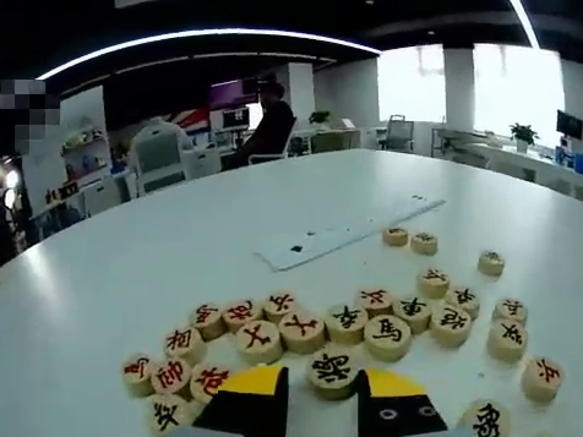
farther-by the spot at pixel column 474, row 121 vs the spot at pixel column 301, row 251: 334.2 cm
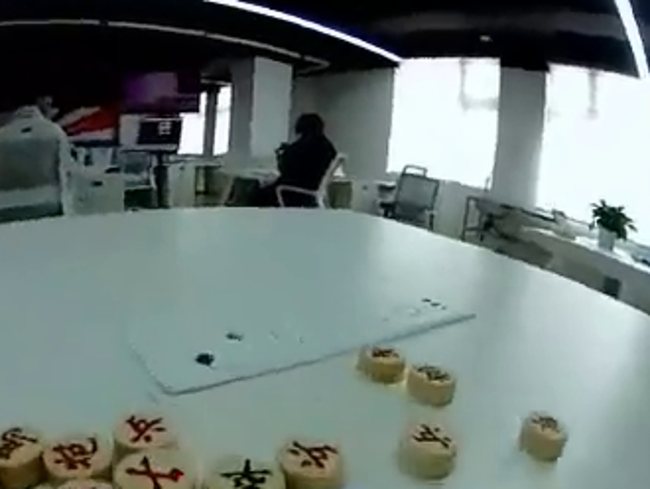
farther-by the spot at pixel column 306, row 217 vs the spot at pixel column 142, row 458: 70.6 cm
